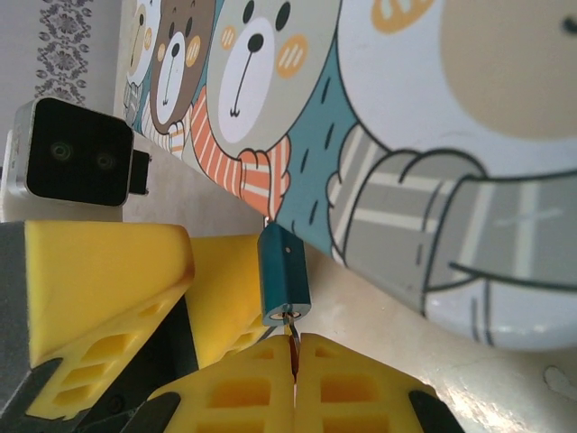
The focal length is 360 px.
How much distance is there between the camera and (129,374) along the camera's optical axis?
0.391 feet

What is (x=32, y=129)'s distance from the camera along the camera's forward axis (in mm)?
137

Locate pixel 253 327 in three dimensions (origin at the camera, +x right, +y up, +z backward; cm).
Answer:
(-1.3, -4.0, -13.1)

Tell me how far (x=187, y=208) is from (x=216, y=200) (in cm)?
5.3

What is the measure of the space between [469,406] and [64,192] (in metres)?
0.166

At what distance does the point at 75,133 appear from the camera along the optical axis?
149 millimetres

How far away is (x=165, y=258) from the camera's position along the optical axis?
3.32 inches

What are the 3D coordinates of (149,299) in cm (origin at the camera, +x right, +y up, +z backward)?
(-3.2, -1.8, -8.1)

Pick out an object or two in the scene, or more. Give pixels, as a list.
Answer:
- key (291, 325)

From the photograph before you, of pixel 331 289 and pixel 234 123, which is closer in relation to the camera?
pixel 234 123

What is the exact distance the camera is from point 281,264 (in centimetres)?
8.9

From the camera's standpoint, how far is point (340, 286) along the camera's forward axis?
0.478ft

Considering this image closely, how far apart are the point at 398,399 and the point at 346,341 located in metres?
0.082

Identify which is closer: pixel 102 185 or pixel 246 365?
pixel 246 365

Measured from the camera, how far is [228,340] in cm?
12.5

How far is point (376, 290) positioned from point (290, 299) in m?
0.056

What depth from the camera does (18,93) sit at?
21.70 inches

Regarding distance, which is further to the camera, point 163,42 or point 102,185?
point 102,185
